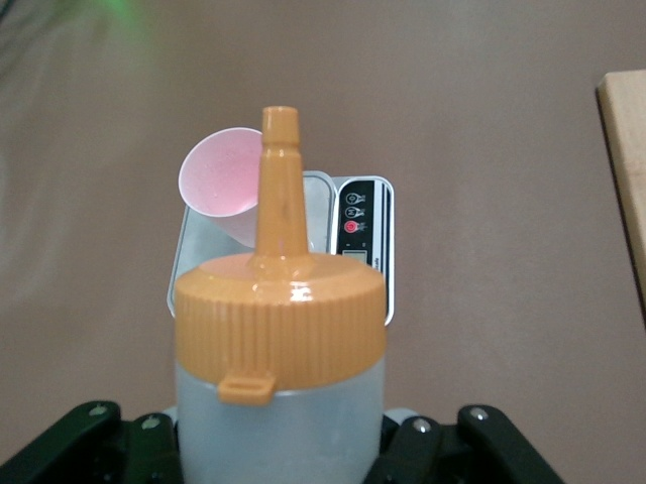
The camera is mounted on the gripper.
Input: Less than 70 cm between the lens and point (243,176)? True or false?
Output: True
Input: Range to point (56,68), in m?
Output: Approximately 0.553 m
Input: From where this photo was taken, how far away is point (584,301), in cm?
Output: Approximately 32.1 cm
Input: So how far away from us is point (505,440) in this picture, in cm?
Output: Approximately 9.5 cm
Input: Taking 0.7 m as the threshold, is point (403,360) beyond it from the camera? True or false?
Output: False
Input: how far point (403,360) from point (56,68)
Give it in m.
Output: Approximately 0.613 m
